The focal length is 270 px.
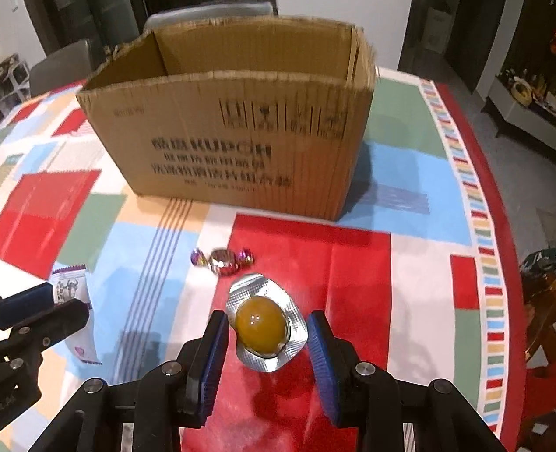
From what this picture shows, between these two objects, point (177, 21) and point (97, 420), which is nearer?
point (97, 420)

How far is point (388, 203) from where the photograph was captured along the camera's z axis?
276 millimetres

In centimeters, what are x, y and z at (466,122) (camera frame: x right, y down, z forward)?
(33.3, -18.7, 36.5)

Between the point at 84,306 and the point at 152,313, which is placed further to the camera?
the point at 152,313

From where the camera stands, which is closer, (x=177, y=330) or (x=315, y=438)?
(x=315, y=438)

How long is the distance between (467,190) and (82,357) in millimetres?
427

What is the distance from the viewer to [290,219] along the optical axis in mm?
267

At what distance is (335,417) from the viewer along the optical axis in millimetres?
64

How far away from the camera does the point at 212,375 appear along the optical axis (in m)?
0.080

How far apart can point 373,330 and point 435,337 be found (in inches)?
2.50

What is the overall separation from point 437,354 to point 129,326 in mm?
283

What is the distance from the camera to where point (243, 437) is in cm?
16.3

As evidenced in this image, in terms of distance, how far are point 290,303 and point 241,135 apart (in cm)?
12.3

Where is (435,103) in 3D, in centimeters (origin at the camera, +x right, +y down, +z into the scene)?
(28.8, -22.8, 39.7)

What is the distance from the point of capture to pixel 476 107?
5.681ft

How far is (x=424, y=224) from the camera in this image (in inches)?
10.27

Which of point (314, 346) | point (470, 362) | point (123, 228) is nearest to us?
point (314, 346)

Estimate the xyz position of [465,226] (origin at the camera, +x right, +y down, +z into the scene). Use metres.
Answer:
(0.218, -0.003, 0.259)

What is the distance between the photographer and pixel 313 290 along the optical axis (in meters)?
0.228

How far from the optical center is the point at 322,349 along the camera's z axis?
87mm

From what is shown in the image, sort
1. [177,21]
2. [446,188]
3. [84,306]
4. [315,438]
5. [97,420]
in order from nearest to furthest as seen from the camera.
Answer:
[97,420]
[84,306]
[315,438]
[446,188]
[177,21]

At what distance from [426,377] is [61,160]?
1.910 feet

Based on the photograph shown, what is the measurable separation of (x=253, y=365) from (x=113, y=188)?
0.296 m
